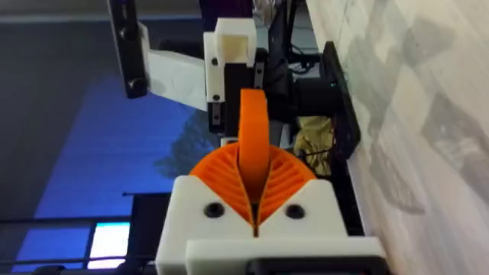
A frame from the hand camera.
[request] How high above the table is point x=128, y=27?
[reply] 285 millimetres
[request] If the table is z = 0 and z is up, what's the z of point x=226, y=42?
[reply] 169 millimetres
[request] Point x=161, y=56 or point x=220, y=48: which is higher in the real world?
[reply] Point x=161, y=56
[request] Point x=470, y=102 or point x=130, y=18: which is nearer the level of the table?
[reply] Point x=470, y=102
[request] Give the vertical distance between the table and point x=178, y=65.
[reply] 230 millimetres
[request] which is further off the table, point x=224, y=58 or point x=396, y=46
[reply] Point x=224, y=58
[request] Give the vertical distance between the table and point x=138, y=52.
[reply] 281 millimetres
